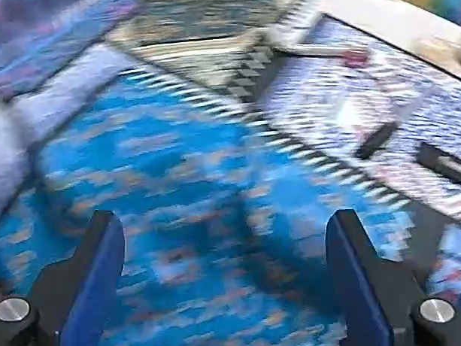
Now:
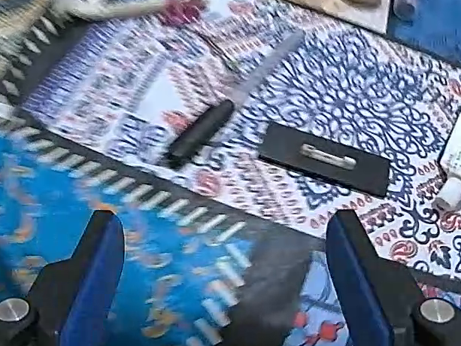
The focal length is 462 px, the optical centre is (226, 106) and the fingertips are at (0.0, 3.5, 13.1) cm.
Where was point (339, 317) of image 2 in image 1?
out of view
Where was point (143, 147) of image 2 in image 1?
[339, 144]
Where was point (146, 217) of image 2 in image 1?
[345, 189]
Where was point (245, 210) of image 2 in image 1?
[405, 192]
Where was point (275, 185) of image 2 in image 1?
[423, 180]
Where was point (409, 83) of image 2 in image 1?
out of view
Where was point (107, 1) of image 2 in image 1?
[302, 43]
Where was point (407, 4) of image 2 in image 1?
out of view
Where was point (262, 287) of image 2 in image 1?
[418, 241]
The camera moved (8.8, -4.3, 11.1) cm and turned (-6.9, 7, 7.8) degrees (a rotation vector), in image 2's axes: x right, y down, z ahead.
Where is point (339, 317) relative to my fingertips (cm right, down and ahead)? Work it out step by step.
Match in image 1: out of view, so can't triangulate
Depth by eye ≈ 19.6 cm
Right of the camera ≈ 5.3 cm
Down from the camera ≈ 9.9 cm
From the fingertips = (right, down, depth) - fingertips = (5.3, 9.9, 19.6) - (0.0, 3.5, 13.1) = (5.3, 6.4, 6.5) cm
Would closing now pinch that exact spot? no
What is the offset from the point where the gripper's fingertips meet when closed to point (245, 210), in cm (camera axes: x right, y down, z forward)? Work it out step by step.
Match in image 1: (405, 192)
Lens distortion: too large to triangulate
Depth by eye ≈ 22.6 cm
Right of the camera = (x - centre x) * depth / focal length = (245 - 226) * 22.6 / 462 = 0.9 cm
Down from the camera = (y - centre y) * depth / focal length = (210 - 106) * 22.6 / 462 = 5.1 cm
From the fingertips = (right, down, depth) - fingertips = (0.9, 5.1, 22.6) - (0.0, 3.5, 13.1) = (0.9, 1.6, 9.5) cm
Would closing now pinch that exact spot? no
